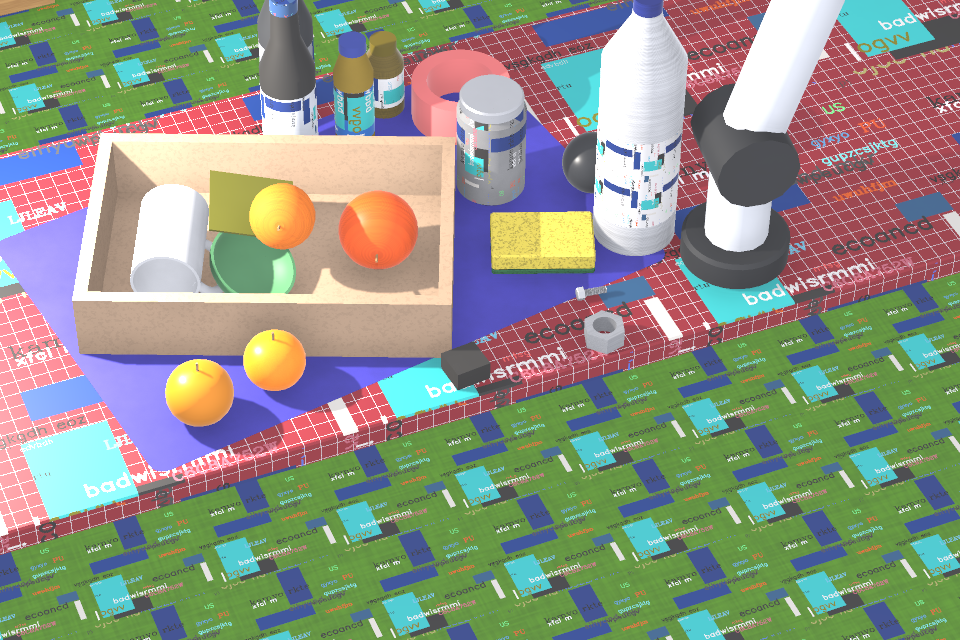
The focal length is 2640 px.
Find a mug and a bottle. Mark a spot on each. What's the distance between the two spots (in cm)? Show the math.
Mug: pixel (171, 242), depth ≈ 268.2 cm
Bottle: pixel (386, 74), depth ≈ 291.9 cm
Offset across the image ≈ 28.5 cm
Depth offset = 291.9 - 268.2 = 23.7 cm
Total distance = √(offset across the image² + depth offset²) = √(28.5² + 23.7²) = 37.1 cm
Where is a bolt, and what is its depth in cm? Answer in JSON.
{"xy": [589, 292], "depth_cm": 275.1}
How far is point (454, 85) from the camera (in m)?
2.990
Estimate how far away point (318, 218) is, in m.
2.838
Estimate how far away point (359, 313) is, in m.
2.648
